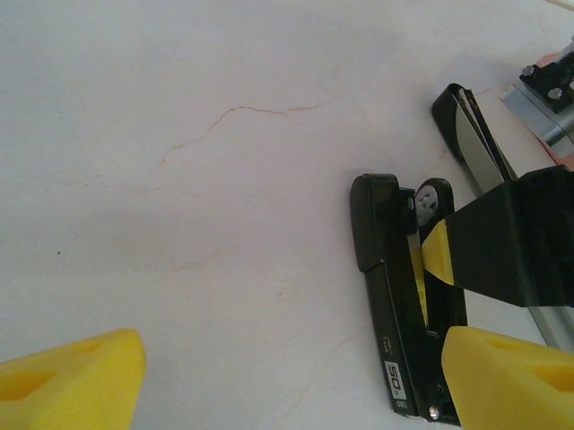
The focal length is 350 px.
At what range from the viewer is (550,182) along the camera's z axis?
0.151 meters

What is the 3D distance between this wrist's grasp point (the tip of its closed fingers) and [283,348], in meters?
0.104

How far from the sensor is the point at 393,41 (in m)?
0.346

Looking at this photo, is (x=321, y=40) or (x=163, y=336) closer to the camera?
(x=163, y=336)

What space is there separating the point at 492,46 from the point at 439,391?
41.2 centimetres

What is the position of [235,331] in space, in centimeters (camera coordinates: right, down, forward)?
(-2.7, 6.1, 18.5)

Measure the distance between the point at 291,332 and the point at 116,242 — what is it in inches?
4.12

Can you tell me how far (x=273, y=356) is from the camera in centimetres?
18.6

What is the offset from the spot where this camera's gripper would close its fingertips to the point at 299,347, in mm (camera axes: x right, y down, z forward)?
(5, 38, 100)

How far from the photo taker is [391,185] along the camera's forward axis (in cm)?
22.7

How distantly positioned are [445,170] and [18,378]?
0.301m

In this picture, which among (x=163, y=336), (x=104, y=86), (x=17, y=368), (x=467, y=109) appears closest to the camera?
(x=17, y=368)

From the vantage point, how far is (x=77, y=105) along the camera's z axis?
8.00 inches

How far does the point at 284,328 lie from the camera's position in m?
0.195

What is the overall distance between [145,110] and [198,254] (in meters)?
0.098

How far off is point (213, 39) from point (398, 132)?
16.4 cm

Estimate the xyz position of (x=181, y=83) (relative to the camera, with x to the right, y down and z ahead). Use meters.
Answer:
(-0.071, -0.088, 0.235)

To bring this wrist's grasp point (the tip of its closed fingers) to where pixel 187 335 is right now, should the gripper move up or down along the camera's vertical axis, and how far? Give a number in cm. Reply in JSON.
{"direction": "down", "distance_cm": 2.6}

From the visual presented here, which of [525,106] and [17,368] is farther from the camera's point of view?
[525,106]

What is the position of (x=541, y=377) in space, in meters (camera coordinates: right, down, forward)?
(0.050, 0.032, 0.069)

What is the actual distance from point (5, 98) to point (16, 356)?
13.6 centimetres

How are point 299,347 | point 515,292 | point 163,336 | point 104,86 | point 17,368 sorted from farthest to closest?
point 104,86 > point 299,347 > point 163,336 > point 515,292 > point 17,368

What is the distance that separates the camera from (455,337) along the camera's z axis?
0.288 feet

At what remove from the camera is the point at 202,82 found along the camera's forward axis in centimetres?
24.2

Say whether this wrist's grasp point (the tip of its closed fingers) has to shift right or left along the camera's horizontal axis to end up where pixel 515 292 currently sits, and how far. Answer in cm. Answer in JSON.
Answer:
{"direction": "right", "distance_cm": 9.6}

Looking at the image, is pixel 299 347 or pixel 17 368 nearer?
pixel 17 368

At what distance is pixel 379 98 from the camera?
0.992 feet
